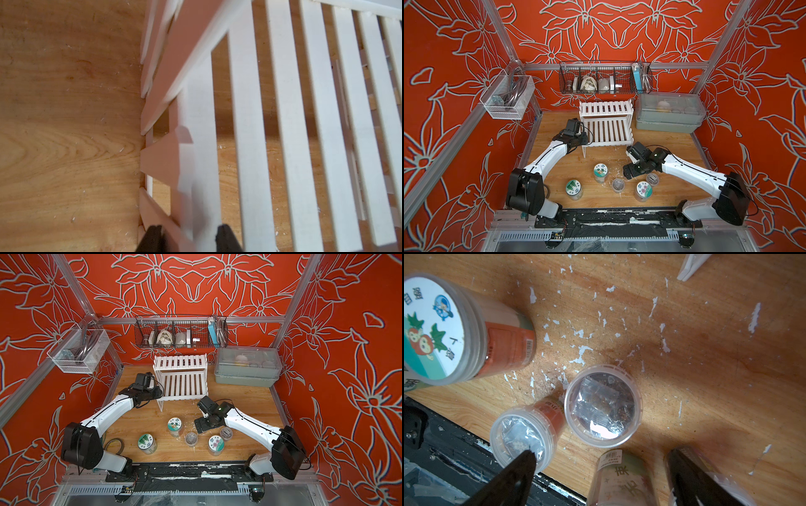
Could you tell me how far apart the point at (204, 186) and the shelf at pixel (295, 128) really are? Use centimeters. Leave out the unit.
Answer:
6.8
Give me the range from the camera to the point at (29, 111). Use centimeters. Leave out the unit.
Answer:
19.5
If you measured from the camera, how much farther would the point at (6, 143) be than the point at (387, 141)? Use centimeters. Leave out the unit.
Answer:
3.0
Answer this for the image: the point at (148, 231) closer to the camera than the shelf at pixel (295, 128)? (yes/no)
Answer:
yes
